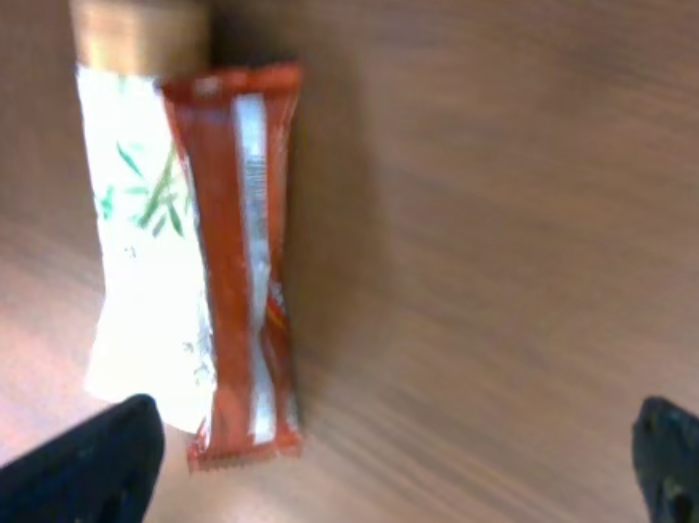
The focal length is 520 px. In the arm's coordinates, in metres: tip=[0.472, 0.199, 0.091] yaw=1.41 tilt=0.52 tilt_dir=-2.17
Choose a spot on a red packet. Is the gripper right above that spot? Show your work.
Red packet: pixel (231, 106)
Where the gripper would land: (528, 280)
Offset right in the picture ~ -0.110 m
Offset up in the picture ~ 0.059 m
Picture right, in the arm's axes = (cos(yaw), sin(yaw)) = (cos(1.41), sin(1.41)) = (0.160, 0.987)
Picture up, in the arm's axes = (-sin(yaw), cos(yaw)) = (-0.987, 0.160)
Move = offset right * picture right + offset up * picture up = -0.110 * (0.160, 0.987) + 0.059 * (-0.987, 0.160) = (-0.076, -0.099) m
Target = tip + move = (0.472, 0.199) + (-0.076, -0.099) = (0.396, 0.100) m
Distance to move = sqrt((-0.076)**2 + (-0.099)**2) = 0.125 m
Lined up (within 0.02 m)? 0.125 >= 0.02, so no
